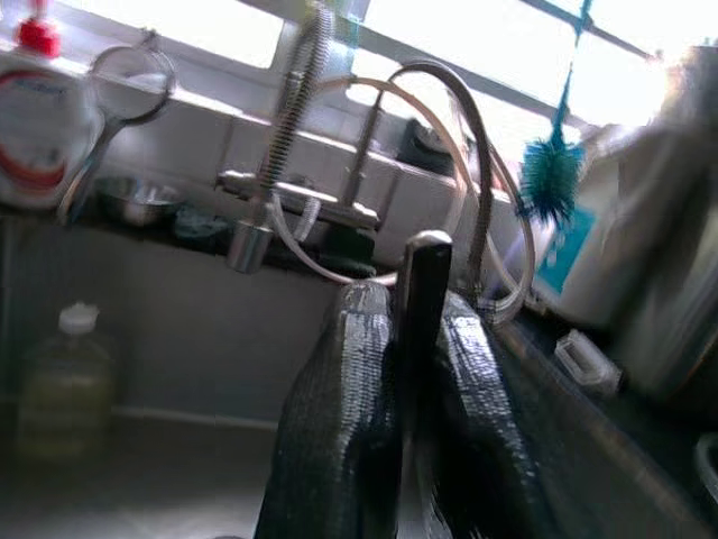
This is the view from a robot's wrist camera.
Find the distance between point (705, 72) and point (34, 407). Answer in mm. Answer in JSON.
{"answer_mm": 749}
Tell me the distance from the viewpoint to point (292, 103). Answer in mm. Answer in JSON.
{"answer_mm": 309}
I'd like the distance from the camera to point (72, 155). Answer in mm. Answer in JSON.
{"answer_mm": 425}
